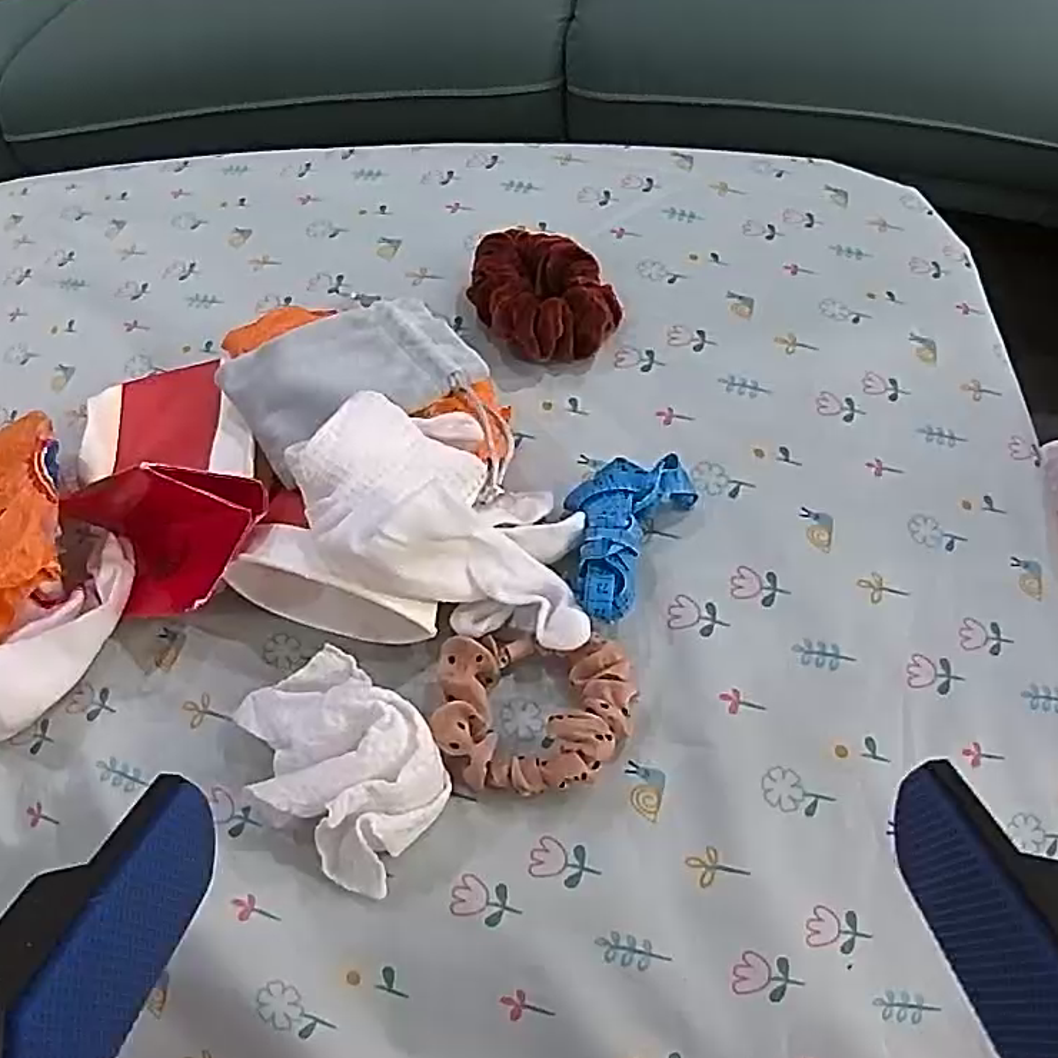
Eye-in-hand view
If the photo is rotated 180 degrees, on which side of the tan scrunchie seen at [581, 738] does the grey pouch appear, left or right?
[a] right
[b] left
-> a
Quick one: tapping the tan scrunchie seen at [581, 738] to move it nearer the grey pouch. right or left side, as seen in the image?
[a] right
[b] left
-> a
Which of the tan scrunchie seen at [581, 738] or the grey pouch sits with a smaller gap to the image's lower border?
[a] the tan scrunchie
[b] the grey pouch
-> a
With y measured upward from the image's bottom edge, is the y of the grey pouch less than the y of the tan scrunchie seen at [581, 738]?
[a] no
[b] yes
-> a
